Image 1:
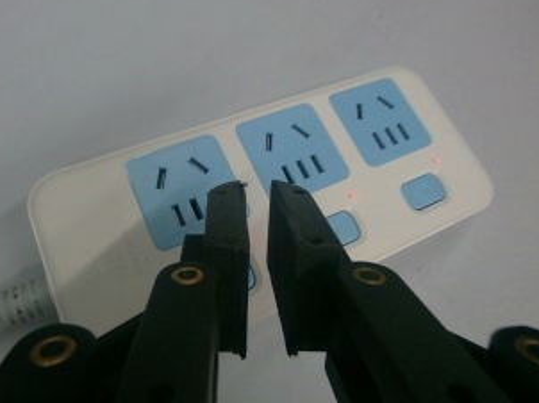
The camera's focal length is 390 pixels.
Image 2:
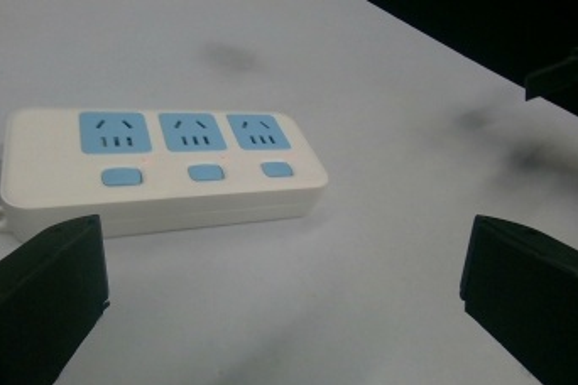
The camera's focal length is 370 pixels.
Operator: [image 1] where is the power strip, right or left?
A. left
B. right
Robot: B. right
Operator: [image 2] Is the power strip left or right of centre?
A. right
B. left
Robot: B. left
